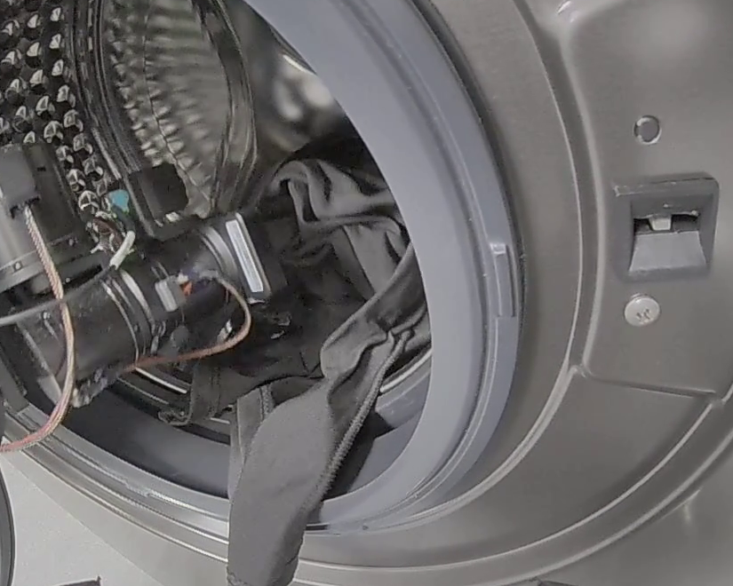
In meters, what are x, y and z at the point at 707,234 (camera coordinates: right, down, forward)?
(0.073, -0.014, 0.088)

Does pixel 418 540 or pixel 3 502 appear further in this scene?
pixel 3 502

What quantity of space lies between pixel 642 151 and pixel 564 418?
0.08 m

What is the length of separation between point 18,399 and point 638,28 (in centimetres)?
24.2

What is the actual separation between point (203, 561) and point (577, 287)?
1.210ft

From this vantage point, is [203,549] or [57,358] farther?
[203,549]

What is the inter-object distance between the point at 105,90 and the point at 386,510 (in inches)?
18.36

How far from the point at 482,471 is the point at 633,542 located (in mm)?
70

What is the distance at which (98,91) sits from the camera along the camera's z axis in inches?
16.09

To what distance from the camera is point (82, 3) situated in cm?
35.7

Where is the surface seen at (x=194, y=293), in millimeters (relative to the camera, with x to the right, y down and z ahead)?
(-91, -1, 234)

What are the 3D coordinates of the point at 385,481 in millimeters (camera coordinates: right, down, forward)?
(9, 76, 178)

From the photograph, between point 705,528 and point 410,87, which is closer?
point 410,87

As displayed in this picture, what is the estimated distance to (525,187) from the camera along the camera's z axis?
94 millimetres

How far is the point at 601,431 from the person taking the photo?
0.432 feet

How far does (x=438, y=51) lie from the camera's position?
81 millimetres

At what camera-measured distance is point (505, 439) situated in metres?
0.14

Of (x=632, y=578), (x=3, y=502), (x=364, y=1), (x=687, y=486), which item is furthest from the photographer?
(x=3, y=502)

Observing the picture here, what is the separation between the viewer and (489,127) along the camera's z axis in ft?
0.29

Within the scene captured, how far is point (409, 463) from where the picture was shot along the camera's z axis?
164 millimetres

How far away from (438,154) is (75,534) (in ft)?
2.90

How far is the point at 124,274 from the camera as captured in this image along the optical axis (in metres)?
0.21

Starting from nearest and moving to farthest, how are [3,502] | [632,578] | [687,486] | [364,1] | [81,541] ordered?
1. [364,1]
2. [687,486]
3. [632,578]
4. [3,502]
5. [81,541]
